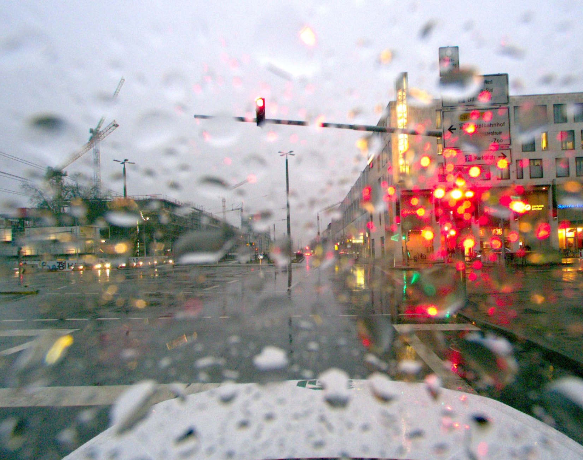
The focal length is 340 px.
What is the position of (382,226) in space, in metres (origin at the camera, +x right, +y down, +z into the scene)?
(14.19, -0.41, 51.62)

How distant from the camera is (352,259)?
56100mm

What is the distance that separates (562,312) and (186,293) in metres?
11.5

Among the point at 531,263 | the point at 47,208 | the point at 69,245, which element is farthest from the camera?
the point at 47,208

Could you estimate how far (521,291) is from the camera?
1016 centimetres

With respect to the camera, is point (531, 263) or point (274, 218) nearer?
point (531, 263)

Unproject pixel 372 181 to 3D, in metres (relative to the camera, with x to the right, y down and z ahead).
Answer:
(14.36, -8.39, 59.34)

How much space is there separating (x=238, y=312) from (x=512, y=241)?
149 ft

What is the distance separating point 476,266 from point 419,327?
747 inches

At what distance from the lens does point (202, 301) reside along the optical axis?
34.5 feet

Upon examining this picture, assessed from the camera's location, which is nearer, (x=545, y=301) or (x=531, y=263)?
(x=545, y=301)

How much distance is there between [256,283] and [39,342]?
3356 cm

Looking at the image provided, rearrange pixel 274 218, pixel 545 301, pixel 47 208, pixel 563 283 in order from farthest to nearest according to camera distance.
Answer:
pixel 47 208
pixel 274 218
pixel 563 283
pixel 545 301

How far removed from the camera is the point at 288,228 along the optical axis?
46123mm

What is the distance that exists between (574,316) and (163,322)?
854cm

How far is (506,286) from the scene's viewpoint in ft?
37.4

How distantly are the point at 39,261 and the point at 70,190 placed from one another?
1686 cm

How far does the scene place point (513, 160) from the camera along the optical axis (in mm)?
10009

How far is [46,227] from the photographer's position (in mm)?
70992

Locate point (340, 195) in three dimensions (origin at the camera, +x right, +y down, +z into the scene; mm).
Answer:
(8301, -5629, 56393)

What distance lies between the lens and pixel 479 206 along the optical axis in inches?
1689

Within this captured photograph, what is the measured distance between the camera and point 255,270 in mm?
39837

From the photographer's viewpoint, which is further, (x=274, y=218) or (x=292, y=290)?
(x=274, y=218)
